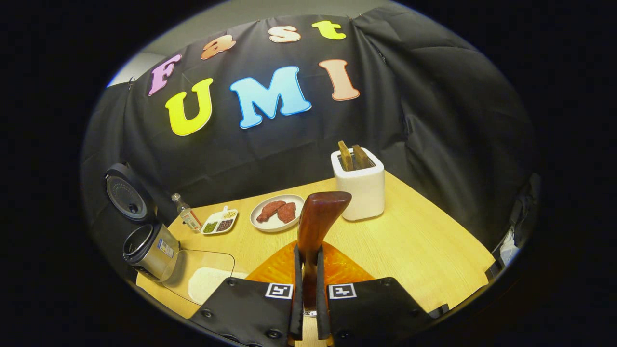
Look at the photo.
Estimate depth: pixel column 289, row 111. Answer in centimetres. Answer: Roughly 70.8 centimetres.
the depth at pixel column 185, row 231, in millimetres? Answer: Roughly 496 millimetres.
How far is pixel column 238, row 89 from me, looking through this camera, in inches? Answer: Roughly 24.4 inches.
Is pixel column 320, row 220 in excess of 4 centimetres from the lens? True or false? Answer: True.
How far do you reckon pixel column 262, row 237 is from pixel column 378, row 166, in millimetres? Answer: Roughly 392 millimetres.
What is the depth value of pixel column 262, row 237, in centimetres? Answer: Roughly 42.1 centimetres.
